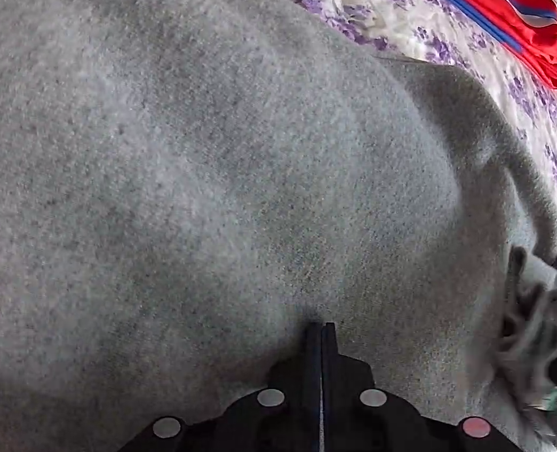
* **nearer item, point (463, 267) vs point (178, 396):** Point (178, 396)
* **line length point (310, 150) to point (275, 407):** 8 cm
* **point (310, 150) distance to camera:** 10 cm
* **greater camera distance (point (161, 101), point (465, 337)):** Point (465, 337)
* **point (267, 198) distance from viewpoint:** 10 cm
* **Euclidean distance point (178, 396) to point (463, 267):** 13 cm
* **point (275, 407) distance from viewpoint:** 7 cm
